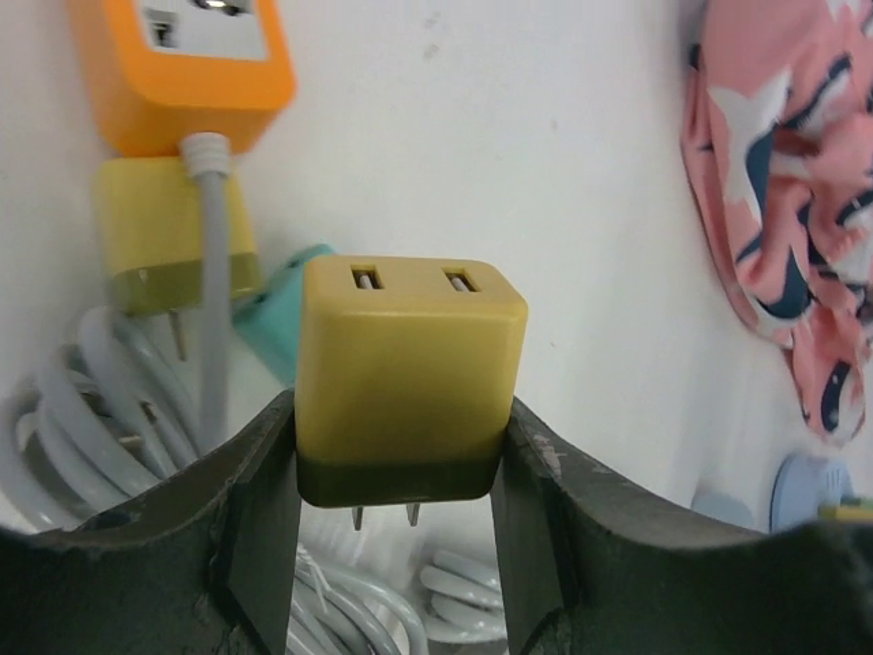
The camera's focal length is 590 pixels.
In image coordinates where x increases rightward, what sign, negative or positive, does the horizontal displacement from the yellow plug at 411,321 to the teal plug at 266,321 have?
Answer: negative
A curtain drawn across the picture starting from the right side would cover which first, the yellow plug at 411,321 or the teal plug at 266,321?
Answer: the yellow plug
